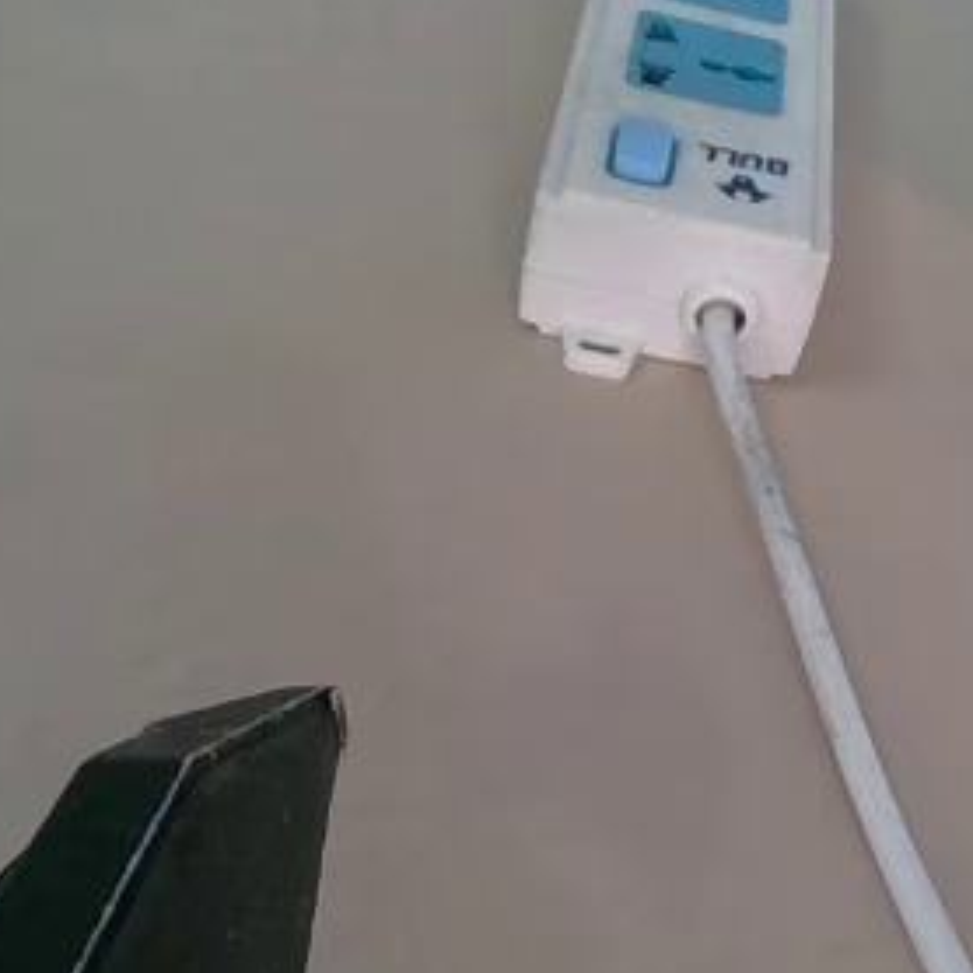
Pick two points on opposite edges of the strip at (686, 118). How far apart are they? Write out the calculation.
Actual size ≈ 5.5 cm
Edges: (565, 97), (830, 145)
Apparent size = √((830 − 565)² + (145 − 97)²) = 269 px
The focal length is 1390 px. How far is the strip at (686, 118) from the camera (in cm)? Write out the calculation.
Distance from the camera = focal length × actual size / apparent size = 1390 × 5.5 / 269 = 28.4 cm
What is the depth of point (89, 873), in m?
0.067
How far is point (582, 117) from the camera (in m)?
0.271
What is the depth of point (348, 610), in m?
0.237
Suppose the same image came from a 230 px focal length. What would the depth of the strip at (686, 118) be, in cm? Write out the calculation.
Distance from the camera = focal length × actual size / apparent size = 230 × 5.5 / 269 = 4.7 cm
